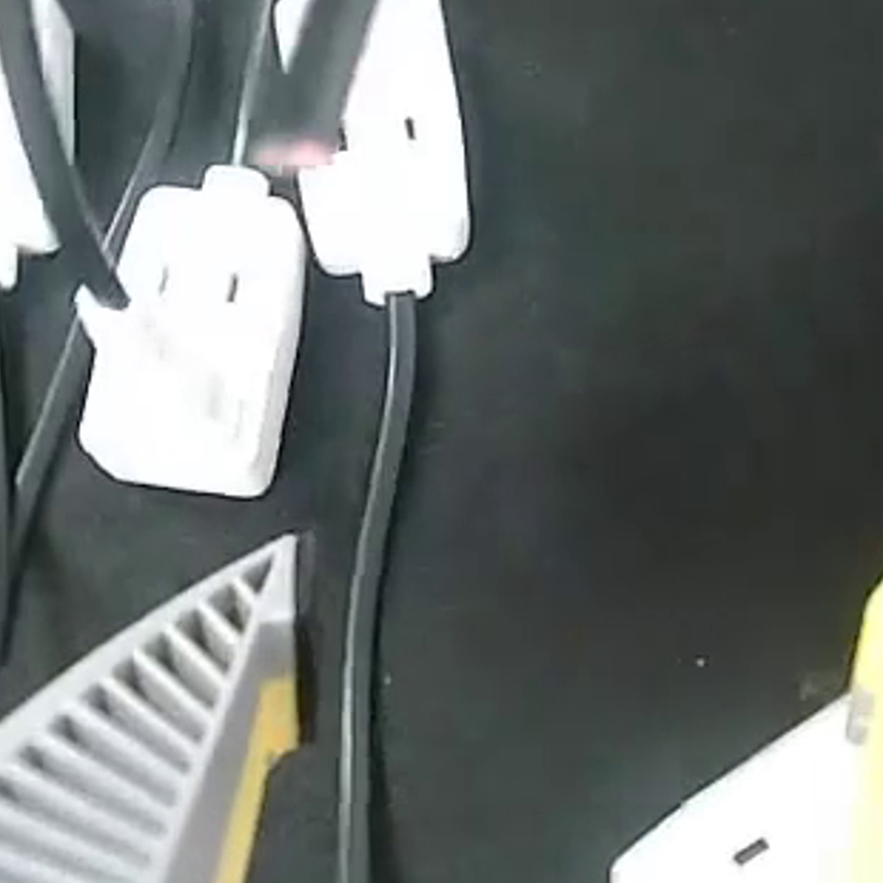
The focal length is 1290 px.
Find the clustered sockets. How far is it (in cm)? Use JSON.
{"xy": [195, 320], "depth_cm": 21.1}
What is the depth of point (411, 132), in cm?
22.3
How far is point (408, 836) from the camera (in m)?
0.203
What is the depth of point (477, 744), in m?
0.207
